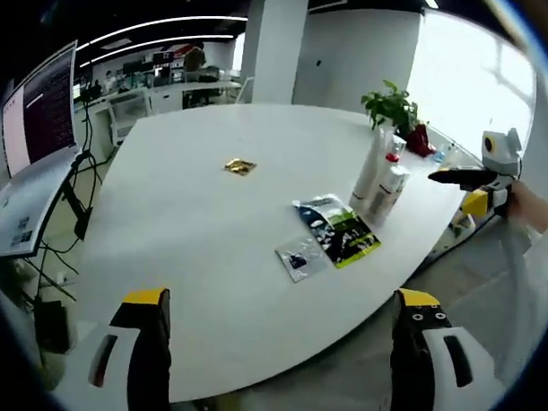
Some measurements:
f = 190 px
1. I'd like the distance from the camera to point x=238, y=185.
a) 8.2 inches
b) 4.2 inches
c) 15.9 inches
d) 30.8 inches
c
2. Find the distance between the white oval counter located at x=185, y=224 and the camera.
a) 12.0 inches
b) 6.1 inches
a
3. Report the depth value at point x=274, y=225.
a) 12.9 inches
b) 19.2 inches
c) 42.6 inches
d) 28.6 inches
a
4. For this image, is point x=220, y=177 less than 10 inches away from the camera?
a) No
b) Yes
a
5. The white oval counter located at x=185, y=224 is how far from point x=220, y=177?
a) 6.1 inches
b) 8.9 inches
a
